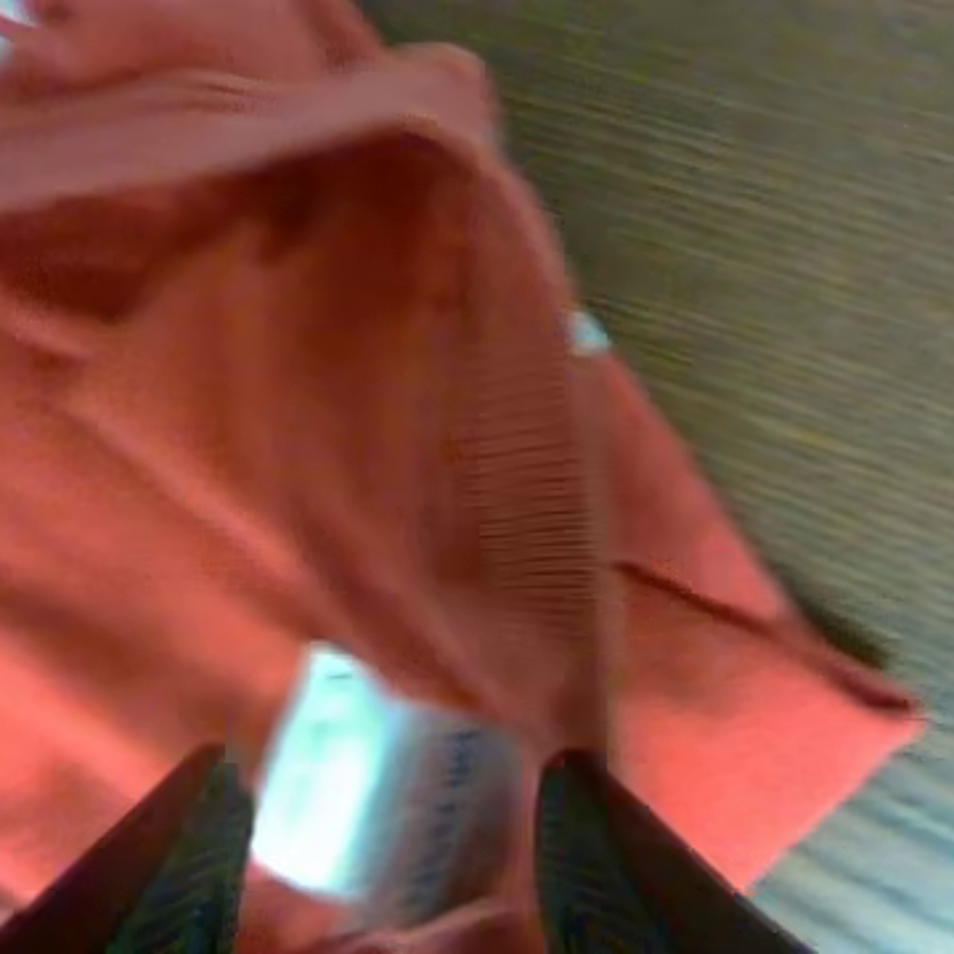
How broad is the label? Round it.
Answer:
Approx. 4 centimeters
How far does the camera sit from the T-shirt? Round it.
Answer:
Approx. 13 centimeters
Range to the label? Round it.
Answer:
Approx. 12 centimeters
